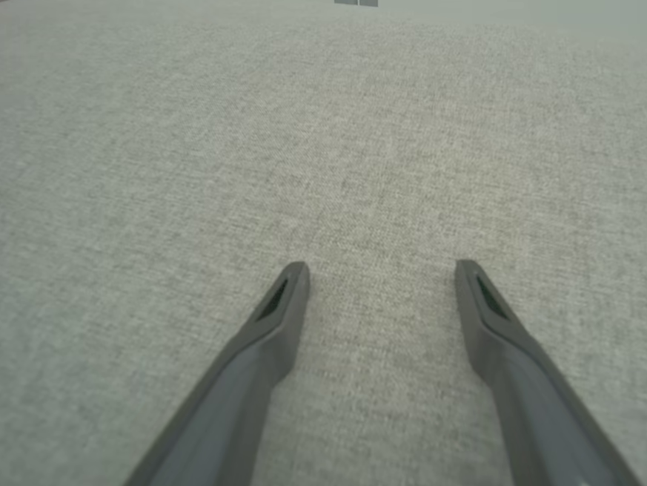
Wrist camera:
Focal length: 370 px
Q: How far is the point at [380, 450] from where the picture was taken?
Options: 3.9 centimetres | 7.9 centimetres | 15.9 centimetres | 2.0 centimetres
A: 7.9 centimetres
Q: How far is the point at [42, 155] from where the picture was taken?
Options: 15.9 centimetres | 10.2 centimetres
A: 15.9 centimetres
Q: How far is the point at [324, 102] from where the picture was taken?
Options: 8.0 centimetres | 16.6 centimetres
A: 16.6 centimetres
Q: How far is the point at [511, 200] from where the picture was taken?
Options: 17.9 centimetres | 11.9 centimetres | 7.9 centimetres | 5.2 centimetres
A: 11.9 centimetres
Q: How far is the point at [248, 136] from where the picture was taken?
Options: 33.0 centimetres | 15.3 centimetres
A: 15.3 centimetres
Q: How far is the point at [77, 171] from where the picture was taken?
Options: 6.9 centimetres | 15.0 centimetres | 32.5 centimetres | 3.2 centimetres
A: 15.0 centimetres
